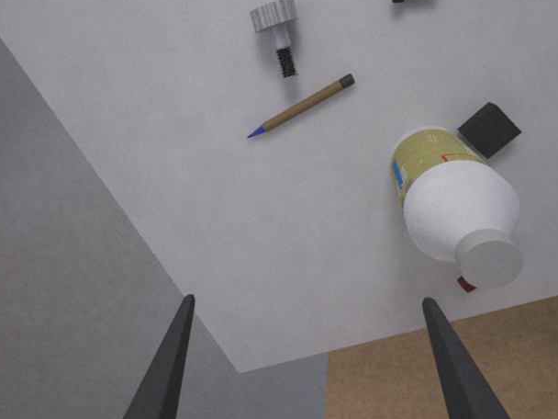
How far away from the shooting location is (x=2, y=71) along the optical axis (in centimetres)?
110.3

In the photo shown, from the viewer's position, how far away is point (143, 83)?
365mm

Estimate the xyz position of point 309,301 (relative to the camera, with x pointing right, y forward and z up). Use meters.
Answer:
(0.038, 0.446, -0.115)

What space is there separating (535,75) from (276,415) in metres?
1.636

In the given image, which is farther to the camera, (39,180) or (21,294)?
(21,294)

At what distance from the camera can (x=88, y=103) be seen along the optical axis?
0.385 metres

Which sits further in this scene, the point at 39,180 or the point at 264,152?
the point at 39,180

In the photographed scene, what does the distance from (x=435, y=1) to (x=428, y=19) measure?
0.014 m

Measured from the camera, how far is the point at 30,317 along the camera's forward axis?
5.161 feet

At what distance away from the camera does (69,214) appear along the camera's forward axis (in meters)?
1.294

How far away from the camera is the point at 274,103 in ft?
1.148

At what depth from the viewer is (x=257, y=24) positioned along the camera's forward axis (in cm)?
29.3

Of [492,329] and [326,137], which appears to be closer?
[326,137]

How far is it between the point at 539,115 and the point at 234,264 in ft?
1.141

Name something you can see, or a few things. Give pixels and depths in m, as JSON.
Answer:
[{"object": "bolt", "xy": [278, 32], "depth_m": 0.298}, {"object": "block", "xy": [489, 130], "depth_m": 0.308}, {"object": "bottle", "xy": [456, 206], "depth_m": 0.210}, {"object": "pen", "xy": [305, 105], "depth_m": 0.336}]

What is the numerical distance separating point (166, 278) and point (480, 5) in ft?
4.193

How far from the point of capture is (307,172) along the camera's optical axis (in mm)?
374

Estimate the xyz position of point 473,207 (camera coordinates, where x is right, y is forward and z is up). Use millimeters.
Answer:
(112, 205, 1)
